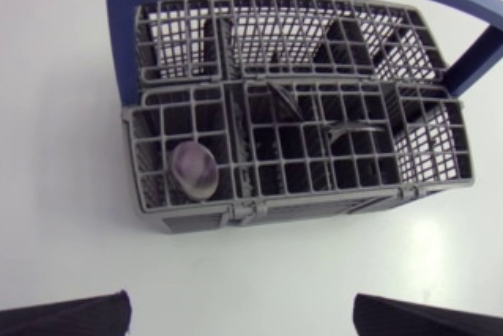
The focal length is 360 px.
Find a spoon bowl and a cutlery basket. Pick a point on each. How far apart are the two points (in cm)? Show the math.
Spoon bowl: pixel (194, 164), depth ≈ 16.3 cm
Cutlery basket: pixel (289, 130), depth ≈ 19.8 cm
Difference in the image plane ≈ 5.5 cm
Depth difference = 19.8 - 16.3 = 3.5 cm
Straight-line distance = √(difference in the image plane² + depth difference²) = √(5.5² + 3.5²) = 6.5 cm
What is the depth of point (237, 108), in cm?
19.6
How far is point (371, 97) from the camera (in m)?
0.204
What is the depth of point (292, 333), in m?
0.294
